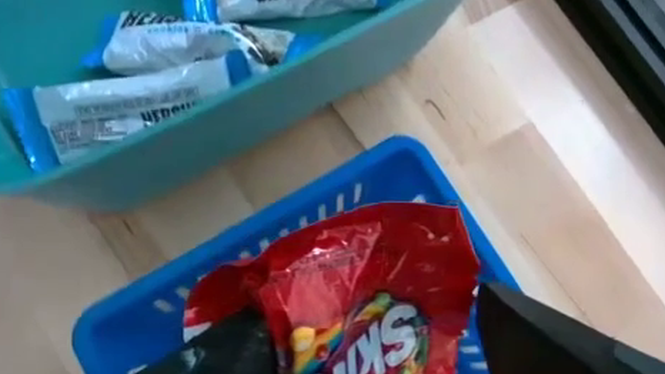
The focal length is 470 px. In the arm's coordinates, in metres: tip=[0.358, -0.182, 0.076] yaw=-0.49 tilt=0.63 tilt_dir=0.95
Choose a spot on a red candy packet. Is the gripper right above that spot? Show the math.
Red candy packet: at (363, 333)
Spot straight below the gripper: (398, 309)
Gap right in the picture ≈ -0.010 m
Gap up in the picture ≈ -0.007 m
Picture right, in the arm's axes = (cos(yaw), sin(yaw)) = (cos(-0.49), sin(-0.49)) = (0.882, -0.471)
Picture up, in the arm's axes = (-sin(yaw), cos(yaw)) = (0.471, 0.882)
Move = gap right · picture right + gap up · picture up = -0.010 · (0.882, -0.471) + (-0.007) · (0.471, 0.882) = (-0.012, -0.001) m
New position = tip + move = (0.358, -0.182) + (-0.012, -0.001) = (0.346, -0.183) m
Distance to move = √((-0.012)² + (-0.001)²) = 0.012 m
Lined up (within 0.02 m)? 0.012 < 0.02, so yes
